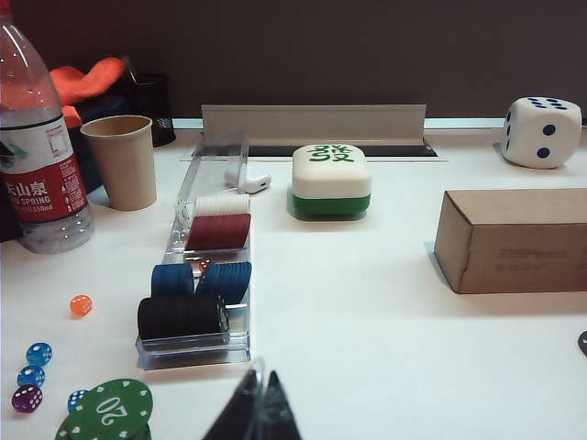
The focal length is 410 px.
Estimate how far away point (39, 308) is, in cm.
34.0
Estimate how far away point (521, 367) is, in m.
0.286
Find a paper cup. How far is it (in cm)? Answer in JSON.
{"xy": [120, 160], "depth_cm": 44.8}
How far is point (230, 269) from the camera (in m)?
0.315
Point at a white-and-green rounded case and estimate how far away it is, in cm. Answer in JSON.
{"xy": [332, 179], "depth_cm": 43.4}
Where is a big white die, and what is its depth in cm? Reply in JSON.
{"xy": [541, 131], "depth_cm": 55.6}
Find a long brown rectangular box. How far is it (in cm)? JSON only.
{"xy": [514, 240], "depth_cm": 32.8}
